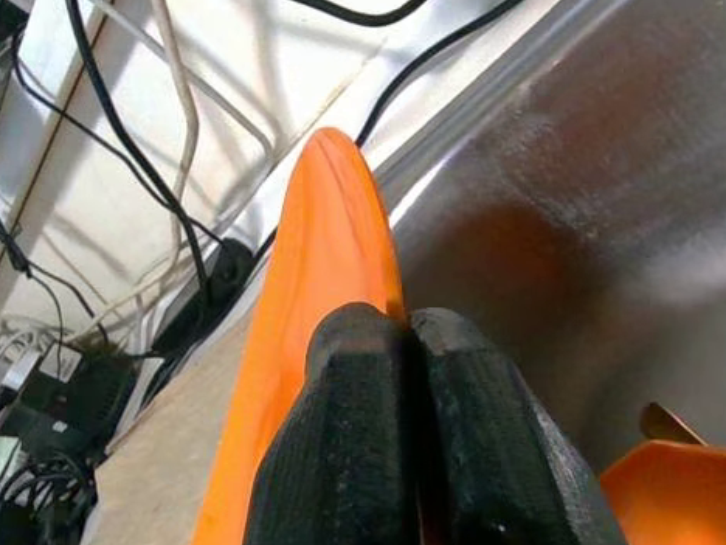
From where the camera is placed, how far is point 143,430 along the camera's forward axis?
55.2 cm

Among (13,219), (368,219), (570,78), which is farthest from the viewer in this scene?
(13,219)

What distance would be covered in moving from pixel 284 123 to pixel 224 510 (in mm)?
319

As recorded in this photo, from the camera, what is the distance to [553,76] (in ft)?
1.000

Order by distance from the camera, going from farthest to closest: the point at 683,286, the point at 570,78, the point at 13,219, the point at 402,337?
the point at 13,219, the point at 683,286, the point at 570,78, the point at 402,337

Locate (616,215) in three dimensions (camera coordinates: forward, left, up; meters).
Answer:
(0.351, -0.142, 0.032)

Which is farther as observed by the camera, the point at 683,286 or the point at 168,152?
the point at 168,152

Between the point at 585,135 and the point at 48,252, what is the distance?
22.10 inches

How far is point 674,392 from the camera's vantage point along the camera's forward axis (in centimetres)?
34.9

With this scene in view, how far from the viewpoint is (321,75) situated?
1.467 feet

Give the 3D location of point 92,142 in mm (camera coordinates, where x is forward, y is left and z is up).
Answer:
(526, 231, 111)

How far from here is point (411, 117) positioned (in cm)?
40.6

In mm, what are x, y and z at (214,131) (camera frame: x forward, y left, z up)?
(496, 118, 112)

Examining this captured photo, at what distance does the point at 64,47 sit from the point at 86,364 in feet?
1.327

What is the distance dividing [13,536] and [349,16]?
0.564 metres

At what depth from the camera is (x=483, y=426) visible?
0.065m

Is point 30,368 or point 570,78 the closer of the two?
point 570,78

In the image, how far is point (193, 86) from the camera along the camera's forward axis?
18.32 inches

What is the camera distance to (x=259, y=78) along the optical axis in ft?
1.497

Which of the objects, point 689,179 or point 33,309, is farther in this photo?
point 33,309

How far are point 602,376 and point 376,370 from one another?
1.142 feet

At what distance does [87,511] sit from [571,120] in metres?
0.565

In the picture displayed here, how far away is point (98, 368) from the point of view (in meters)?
0.722
